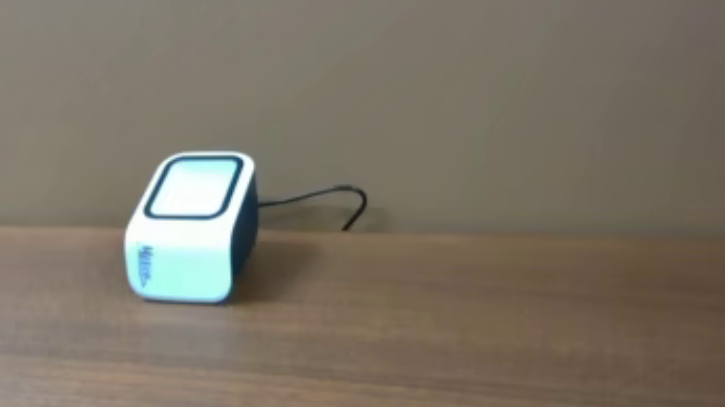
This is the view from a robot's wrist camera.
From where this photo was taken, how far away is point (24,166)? 0.678 meters
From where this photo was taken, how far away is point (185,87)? 0.624 meters
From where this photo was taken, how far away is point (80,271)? 0.584 meters
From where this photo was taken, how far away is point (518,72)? 0.581 meters
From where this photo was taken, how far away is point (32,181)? 0.683 meters
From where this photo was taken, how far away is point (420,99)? 0.599 meters
